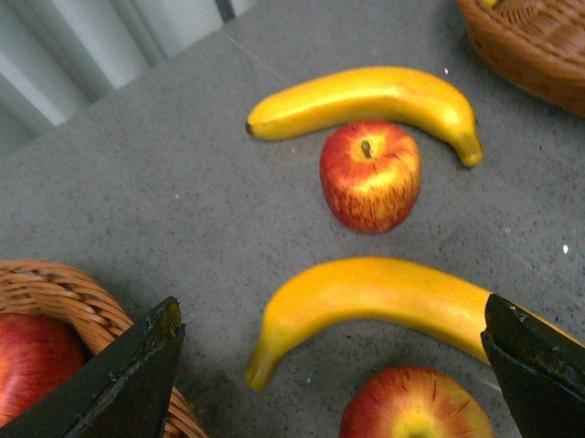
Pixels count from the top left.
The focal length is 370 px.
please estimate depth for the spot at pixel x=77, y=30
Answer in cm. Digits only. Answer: 38.1
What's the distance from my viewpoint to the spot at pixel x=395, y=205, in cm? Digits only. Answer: 23.1
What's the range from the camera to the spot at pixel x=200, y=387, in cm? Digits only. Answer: 23.4
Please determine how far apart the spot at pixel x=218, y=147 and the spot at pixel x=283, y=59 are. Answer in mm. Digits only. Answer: 132
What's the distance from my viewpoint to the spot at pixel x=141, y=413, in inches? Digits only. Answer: 3.0
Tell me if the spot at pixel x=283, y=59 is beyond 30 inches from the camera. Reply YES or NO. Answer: NO
